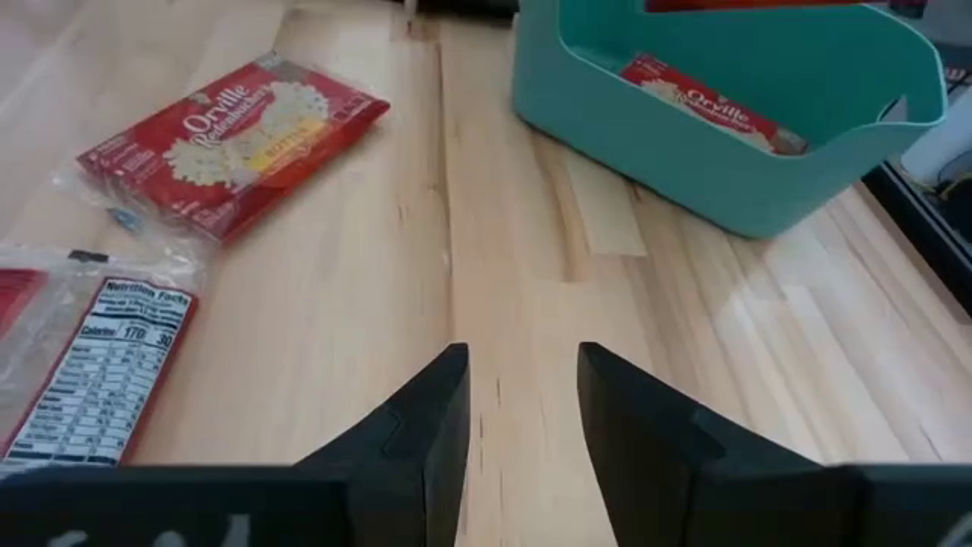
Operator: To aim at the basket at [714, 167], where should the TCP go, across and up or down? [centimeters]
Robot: 14.3 right; 0.9 up
